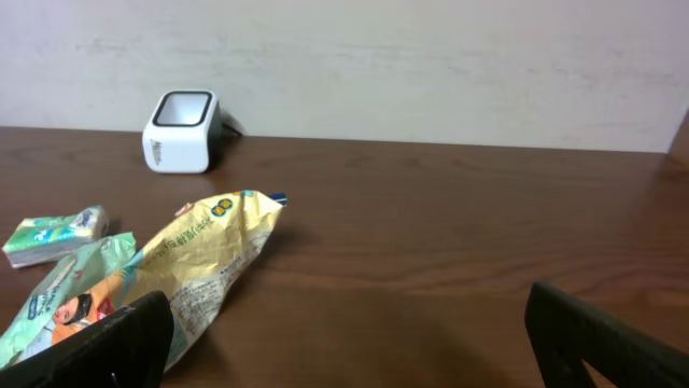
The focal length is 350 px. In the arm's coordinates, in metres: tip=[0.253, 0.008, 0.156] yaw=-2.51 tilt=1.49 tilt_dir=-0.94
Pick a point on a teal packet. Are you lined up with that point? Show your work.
Teal packet: at (101, 258)
Spot straight below the gripper: below the picture
Offset right in the picture ≈ -0.201 m
Offset up in the picture ≈ 0.159 m
Picture right, in the arm's axes = (cos(yaw), sin(yaw)) = (cos(-2.51), sin(-2.51)) = (-0.807, -0.590)
Picture up, in the arm's axes = (-sin(yaw), cos(yaw)) = (0.590, -0.807)
Move = offset right × picture right + offset up × picture up = -0.201 × (-0.807, -0.590) + 0.159 × (0.590, -0.807) = (0.256, -0.010) m
New position = tip + move = (0.253, 0.008) + (0.256, -0.010) = (0.509, -0.002) m
Distance to move = √(0.256² + (-0.010)²) = 0.256 m
Lined up (within 0.02 m)? 0.256 ≥ 0.02, so no
